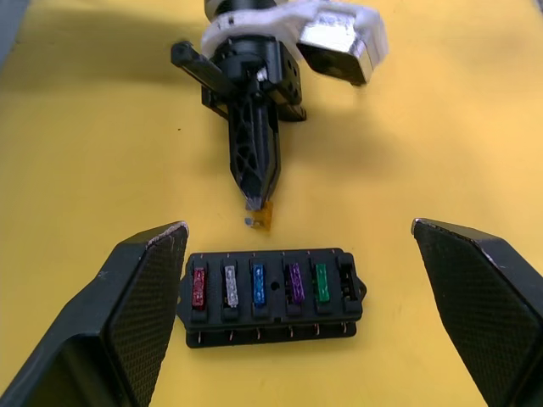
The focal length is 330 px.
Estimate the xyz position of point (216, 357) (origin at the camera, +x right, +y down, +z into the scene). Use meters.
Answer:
(-0.028, 0.082, 0.174)

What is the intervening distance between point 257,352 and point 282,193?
0.322 feet

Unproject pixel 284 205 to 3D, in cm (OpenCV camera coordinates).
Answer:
(0.9, 0.3, 21.8)

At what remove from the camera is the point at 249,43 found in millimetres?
200

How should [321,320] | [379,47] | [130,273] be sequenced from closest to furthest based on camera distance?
1. [130,273]
2. [321,320]
3. [379,47]

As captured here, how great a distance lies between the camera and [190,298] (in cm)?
16.8

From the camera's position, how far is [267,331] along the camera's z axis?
0.174 m

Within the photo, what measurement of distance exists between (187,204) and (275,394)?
0.393 feet

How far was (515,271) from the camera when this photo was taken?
0.066m

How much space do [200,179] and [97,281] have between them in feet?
0.524

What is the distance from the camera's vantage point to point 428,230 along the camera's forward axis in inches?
3.76

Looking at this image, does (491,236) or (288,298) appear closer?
(491,236)

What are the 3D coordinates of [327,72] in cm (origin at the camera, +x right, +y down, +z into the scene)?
(3.7, -8.3, 21.4)

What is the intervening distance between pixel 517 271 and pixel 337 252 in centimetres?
11.7

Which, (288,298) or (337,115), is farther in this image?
(337,115)

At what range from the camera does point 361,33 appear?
0.590ft

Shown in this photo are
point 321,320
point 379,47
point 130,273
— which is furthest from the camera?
point 379,47

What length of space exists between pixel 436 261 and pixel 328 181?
0.142 metres

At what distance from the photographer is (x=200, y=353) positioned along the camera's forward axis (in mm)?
174

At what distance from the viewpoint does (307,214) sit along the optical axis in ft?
0.711

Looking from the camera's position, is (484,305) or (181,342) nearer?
(484,305)

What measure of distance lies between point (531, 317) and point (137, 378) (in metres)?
0.075

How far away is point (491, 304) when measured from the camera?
0.068m
